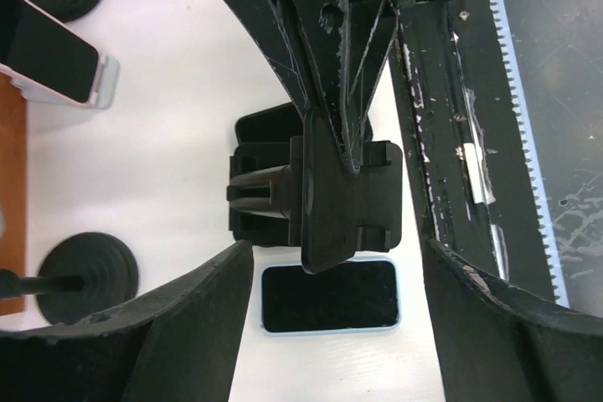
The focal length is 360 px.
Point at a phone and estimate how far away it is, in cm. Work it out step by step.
Position in the image: (344, 297)
Opposite edges: (261, 299), (397, 292)
Span in pixels = √((397 - 261)² + (299 - 292)²) = 136 px
Physical span ≈ 14.6 cm
Distance from the camera = focal length · physical span / span in pixels = 360 · 14.6 / 136 = 38.6 cm
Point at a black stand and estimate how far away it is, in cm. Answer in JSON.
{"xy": [85, 282], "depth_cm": 39.1}
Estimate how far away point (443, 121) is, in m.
0.42
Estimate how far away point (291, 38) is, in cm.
13.2
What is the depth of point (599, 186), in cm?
39.8
